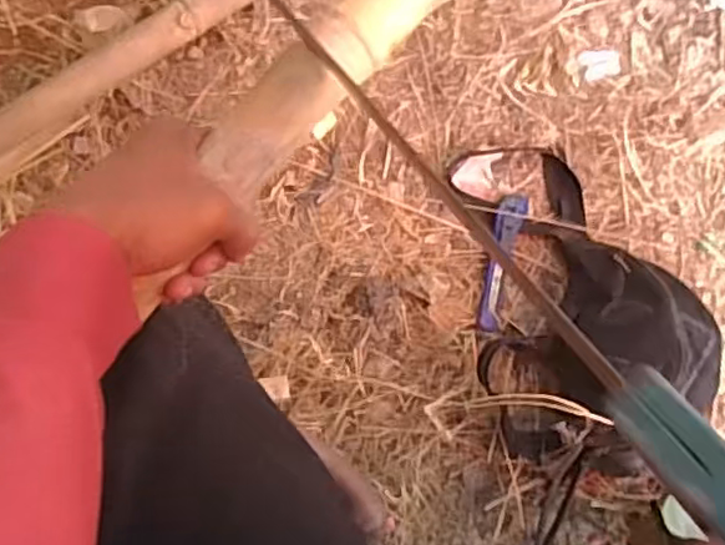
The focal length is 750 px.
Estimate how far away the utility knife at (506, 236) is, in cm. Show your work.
Edges: (516, 193), (481, 333)
Physical size across the line of sight ≈ 14.6 cm
Size in pixels = √((516 − 481)² + (333 − 193)²) = 144 px
Distance = focal length × physical size / size in pixels = 750 × 14.6 / 144 = 76.0 cm
